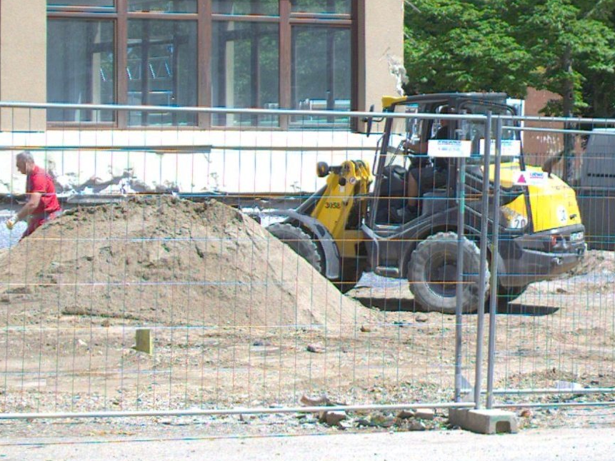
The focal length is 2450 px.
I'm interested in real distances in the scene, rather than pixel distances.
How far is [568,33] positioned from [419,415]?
39.7 metres

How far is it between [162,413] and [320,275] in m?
9.13

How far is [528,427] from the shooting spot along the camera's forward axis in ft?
50.0

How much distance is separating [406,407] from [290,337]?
6.02 meters

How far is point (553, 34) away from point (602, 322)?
31.4m

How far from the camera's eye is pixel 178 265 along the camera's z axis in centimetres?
2506

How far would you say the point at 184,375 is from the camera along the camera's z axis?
63.0 ft

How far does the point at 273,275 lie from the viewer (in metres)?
25.0

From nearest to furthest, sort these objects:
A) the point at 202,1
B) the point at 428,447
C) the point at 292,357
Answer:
the point at 428,447, the point at 292,357, the point at 202,1

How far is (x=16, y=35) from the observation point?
34576 mm

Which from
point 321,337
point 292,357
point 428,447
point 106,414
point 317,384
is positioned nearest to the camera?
point 428,447

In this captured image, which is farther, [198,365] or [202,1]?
[202,1]

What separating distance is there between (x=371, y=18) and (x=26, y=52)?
5.69m

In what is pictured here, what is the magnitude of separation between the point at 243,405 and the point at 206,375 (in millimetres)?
2341

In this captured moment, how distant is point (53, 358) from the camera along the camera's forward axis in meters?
20.4

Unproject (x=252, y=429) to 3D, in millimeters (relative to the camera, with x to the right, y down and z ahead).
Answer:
(-347, 1248, 15450)

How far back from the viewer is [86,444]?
47.8 ft

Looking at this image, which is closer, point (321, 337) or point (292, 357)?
point (292, 357)

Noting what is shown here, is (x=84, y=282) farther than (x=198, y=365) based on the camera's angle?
Yes

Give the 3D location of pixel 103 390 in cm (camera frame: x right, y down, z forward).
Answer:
(-150, 117, 1800)

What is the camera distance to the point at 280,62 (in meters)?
41.3

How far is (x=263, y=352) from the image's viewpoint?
68.8 feet

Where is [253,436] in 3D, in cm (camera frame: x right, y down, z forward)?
(-33, 127, 1519)
